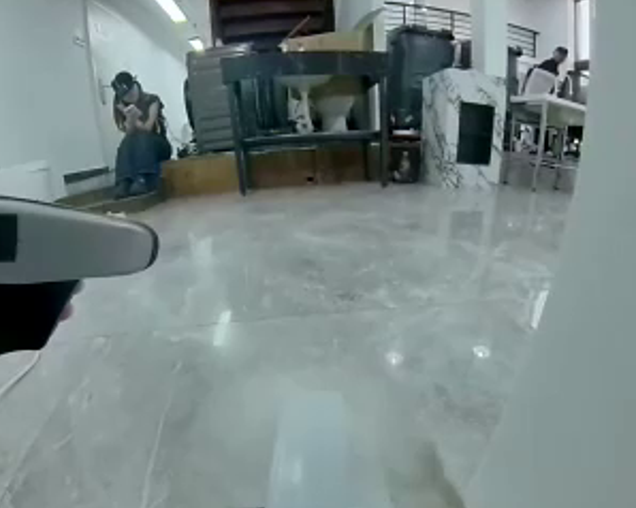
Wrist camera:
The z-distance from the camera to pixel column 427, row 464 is 0.24 meters.
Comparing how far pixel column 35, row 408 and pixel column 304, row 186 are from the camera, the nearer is pixel column 35, row 408.
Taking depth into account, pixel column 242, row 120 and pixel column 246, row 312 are 2.24 meters apart.
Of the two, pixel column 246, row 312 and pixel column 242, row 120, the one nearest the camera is pixel column 246, row 312.
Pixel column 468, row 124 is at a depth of 2.19 meters.
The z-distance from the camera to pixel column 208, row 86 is 2.59 meters.
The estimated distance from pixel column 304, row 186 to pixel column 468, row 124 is 1.23 meters.
